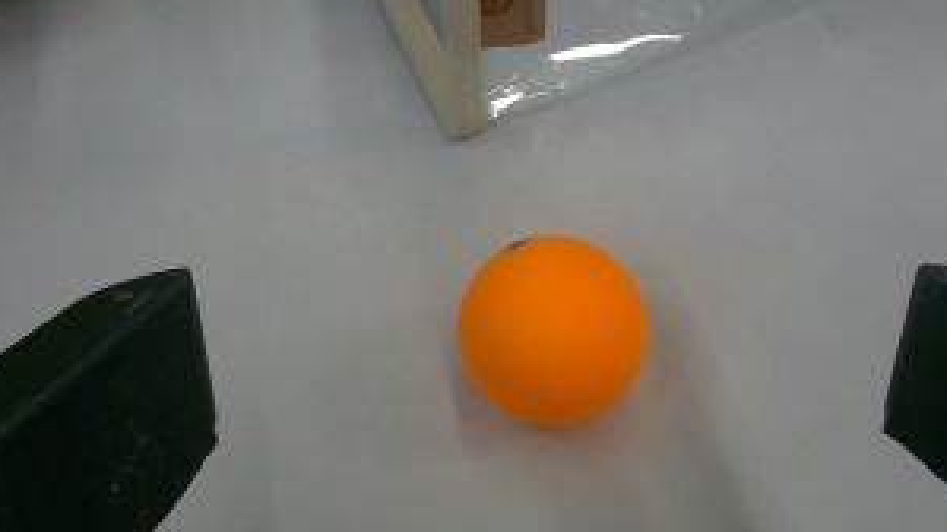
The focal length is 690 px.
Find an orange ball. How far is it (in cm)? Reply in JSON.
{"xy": [552, 321], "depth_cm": 13.3}
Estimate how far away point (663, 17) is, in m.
0.220
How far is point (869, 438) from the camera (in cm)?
14.8
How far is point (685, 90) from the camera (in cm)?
20.4
